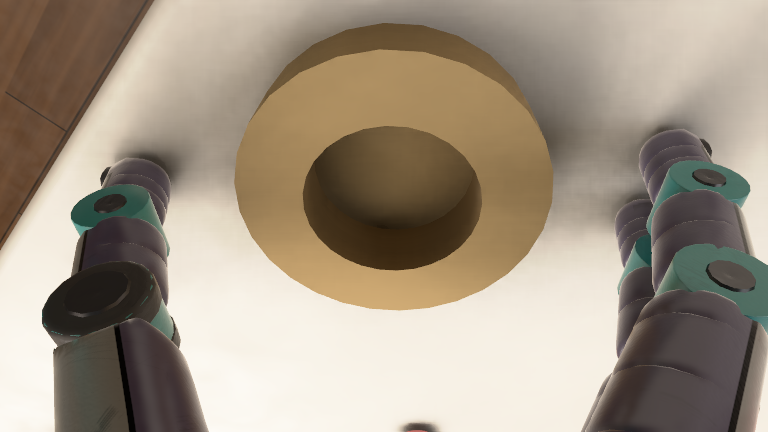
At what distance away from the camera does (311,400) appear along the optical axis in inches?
7.34

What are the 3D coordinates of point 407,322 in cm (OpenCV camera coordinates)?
(0.8, 3.5, 15.4)

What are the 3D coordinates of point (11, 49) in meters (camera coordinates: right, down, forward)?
(-0.671, -0.300, 0.848)

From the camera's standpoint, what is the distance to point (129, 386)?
64 millimetres

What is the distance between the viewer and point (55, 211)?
0.432ft

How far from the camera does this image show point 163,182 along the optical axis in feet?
0.379

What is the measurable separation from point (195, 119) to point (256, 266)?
0.049m

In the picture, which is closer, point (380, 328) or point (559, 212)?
point (559, 212)

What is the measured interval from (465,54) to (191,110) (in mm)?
65

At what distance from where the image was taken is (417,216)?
12.7 centimetres

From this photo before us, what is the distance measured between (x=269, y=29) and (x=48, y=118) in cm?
106.1

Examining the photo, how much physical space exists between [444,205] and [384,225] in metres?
0.017

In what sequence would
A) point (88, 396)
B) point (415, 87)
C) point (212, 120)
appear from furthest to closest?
1. point (212, 120)
2. point (415, 87)
3. point (88, 396)

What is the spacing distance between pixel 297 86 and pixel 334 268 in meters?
0.048

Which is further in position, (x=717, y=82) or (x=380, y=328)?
(x=380, y=328)

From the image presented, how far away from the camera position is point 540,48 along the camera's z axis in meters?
0.098

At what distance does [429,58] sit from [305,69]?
0.90 inches

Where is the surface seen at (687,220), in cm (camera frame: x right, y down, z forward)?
(5.2, 0.1, 8.0)

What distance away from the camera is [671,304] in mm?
65

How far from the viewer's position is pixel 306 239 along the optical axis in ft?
0.369

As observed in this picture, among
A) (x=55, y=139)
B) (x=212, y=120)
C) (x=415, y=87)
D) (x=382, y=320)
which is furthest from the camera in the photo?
(x=55, y=139)

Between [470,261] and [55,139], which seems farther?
[55,139]

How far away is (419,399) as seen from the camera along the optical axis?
18.2cm
